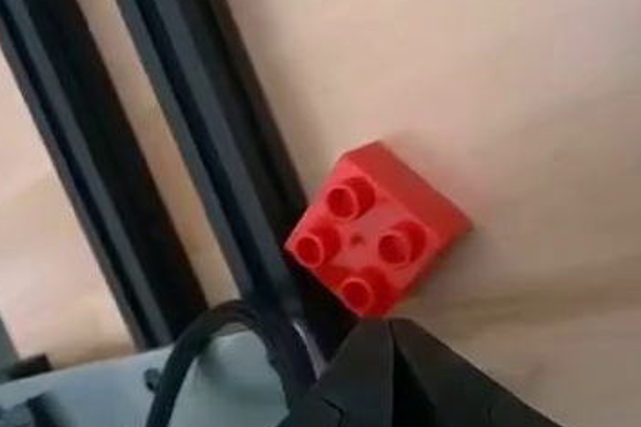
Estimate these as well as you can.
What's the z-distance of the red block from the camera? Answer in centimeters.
14.0
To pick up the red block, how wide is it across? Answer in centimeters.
3.0
